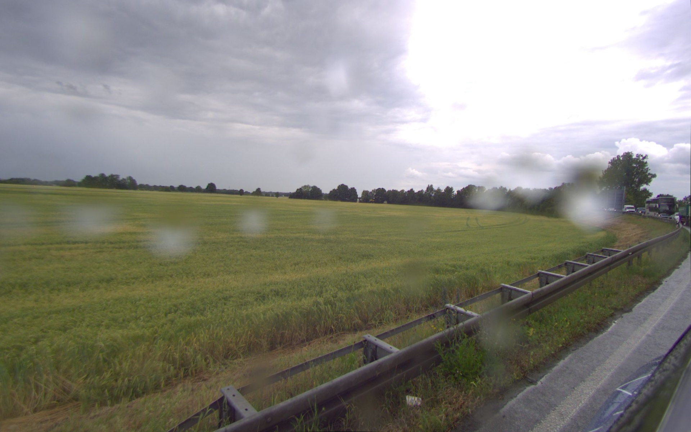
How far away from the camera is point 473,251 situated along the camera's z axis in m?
19.1

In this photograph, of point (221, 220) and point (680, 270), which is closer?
point (680, 270)

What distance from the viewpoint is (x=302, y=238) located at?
70.2ft

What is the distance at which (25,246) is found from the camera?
1402cm

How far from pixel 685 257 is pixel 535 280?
5.15 m

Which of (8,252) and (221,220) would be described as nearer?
(8,252)

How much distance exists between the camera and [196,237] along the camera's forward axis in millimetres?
19477

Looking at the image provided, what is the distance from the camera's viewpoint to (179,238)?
61.5 feet

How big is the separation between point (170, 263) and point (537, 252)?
58.3 feet

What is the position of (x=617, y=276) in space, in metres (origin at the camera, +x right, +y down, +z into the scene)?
(6.08, 1.38, 7.87)

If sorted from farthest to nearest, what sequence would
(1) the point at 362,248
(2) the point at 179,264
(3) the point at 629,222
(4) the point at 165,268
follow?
1. (3) the point at 629,222
2. (1) the point at 362,248
3. (2) the point at 179,264
4. (4) the point at 165,268

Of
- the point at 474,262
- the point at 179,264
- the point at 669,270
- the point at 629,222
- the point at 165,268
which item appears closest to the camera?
the point at 669,270

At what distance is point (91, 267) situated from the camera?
1086 centimetres

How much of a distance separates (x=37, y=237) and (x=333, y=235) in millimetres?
15861

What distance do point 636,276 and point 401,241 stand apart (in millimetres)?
14943

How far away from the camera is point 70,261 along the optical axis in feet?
38.5

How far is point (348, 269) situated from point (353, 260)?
3.10 meters

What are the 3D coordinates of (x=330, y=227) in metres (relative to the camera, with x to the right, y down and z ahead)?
(-0.92, 1.37, 32.45)

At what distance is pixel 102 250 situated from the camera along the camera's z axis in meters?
14.2

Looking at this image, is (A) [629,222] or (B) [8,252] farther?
(A) [629,222]

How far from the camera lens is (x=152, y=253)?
14.0 m

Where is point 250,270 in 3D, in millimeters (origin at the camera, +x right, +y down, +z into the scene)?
(-2950, 1842, 11612)

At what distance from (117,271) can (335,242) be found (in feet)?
39.9
